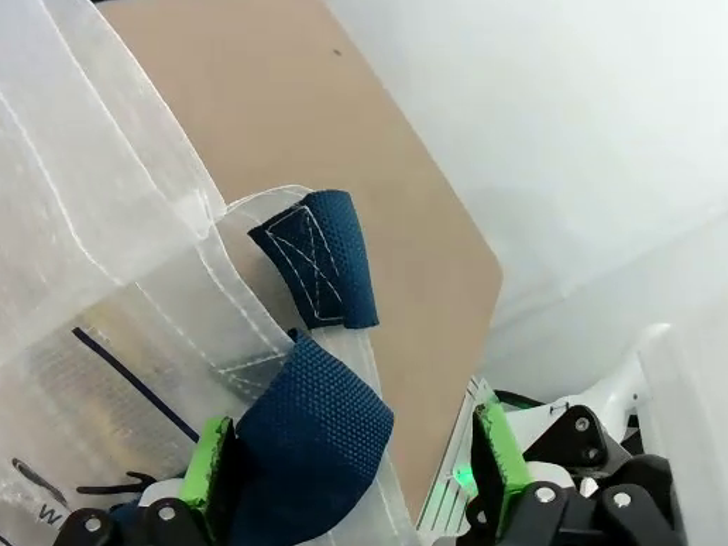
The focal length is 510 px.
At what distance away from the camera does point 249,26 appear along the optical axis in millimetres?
558

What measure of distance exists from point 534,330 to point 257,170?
1274mm

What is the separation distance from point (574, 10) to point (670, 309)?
35.81 inches

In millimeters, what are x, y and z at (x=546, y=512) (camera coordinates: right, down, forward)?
(36, 47, 89)

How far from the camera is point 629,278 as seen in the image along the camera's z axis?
135.2 centimetres

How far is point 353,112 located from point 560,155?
0.773 meters

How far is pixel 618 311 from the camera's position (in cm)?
141.1

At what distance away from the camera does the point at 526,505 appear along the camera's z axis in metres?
0.091

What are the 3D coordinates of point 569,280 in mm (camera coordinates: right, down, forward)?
(602, 15, 1413)

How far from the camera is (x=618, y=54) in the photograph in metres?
1.042

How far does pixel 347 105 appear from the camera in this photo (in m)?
0.662

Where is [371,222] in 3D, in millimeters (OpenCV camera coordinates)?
(9, -60, 599)

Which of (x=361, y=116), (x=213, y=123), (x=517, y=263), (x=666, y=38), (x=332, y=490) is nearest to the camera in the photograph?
(x=332, y=490)

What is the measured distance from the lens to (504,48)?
3.741 feet

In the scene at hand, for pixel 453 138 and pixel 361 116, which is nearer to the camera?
pixel 361 116

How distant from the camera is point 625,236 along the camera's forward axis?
1.289m

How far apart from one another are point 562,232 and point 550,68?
457mm

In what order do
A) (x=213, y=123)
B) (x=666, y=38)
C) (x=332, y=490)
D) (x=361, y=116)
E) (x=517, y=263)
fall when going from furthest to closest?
(x=517, y=263)
(x=666, y=38)
(x=361, y=116)
(x=213, y=123)
(x=332, y=490)

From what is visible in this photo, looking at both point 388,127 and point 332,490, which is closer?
point 332,490

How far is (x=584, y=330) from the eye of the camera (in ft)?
4.858

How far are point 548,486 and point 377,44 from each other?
133.1cm

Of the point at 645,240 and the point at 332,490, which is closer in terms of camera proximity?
the point at 332,490

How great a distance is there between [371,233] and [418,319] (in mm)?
114
